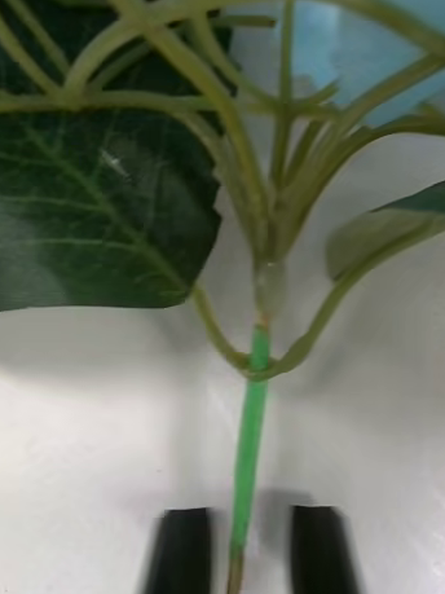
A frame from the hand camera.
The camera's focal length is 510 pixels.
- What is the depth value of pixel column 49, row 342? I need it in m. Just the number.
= 0.105
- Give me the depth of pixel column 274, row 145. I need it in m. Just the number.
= 0.084
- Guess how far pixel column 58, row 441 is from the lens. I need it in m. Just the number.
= 0.109
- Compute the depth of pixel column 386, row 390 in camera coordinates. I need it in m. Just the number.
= 0.097
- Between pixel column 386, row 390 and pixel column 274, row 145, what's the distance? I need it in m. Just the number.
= 0.050
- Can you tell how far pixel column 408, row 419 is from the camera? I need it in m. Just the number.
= 0.097
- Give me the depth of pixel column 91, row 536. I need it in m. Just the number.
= 0.112
